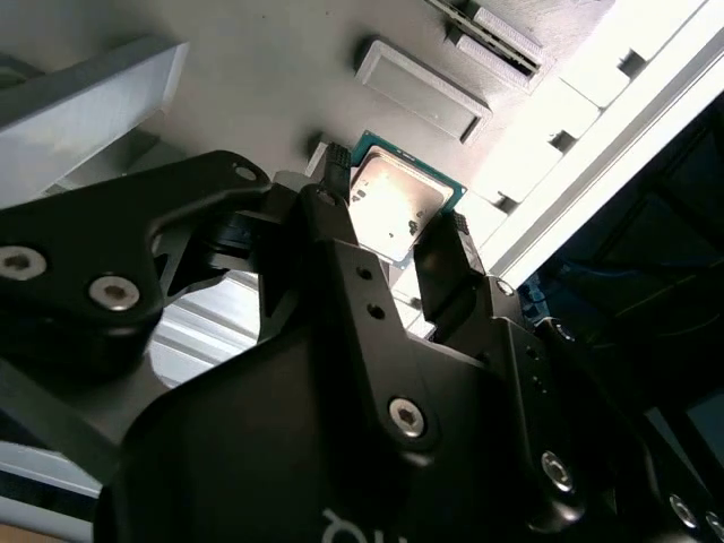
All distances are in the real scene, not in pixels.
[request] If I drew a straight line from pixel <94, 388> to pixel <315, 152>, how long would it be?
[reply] 6.1 inches
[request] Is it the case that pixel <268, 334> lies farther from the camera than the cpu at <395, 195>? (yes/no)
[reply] No.
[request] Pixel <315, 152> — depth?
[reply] 7.9 inches or so.
